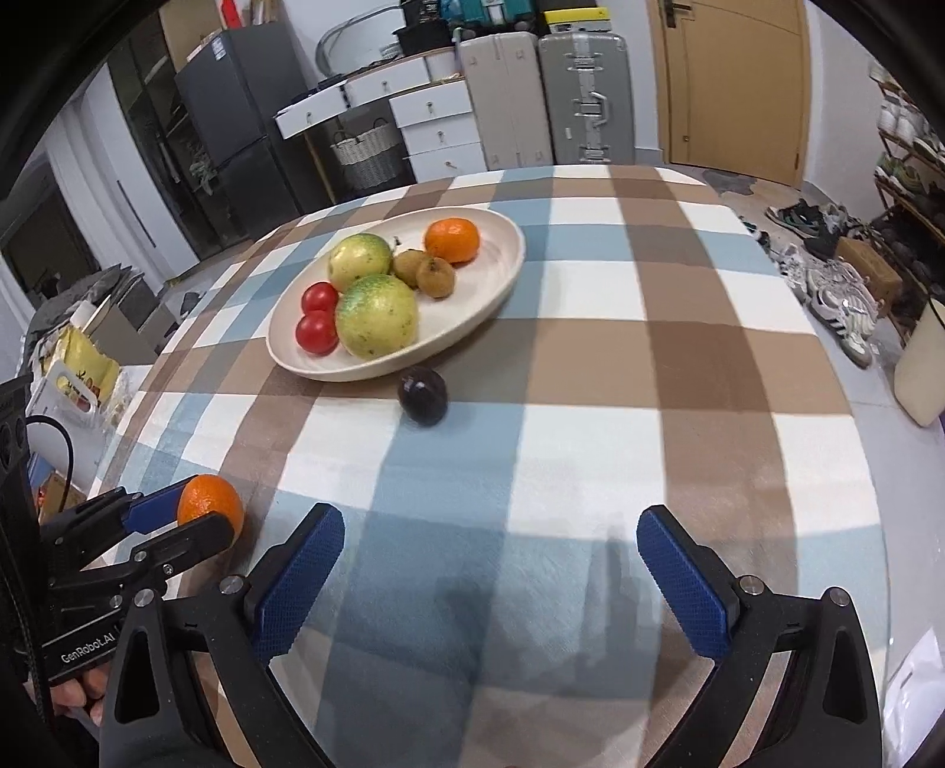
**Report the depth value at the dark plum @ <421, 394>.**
17.0 centimetres.

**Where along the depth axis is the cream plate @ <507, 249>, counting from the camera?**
24.3 centimetres.

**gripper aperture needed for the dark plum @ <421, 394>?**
2.4 centimetres.

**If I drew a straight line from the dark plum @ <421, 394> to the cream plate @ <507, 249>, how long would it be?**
13.8 centimetres.

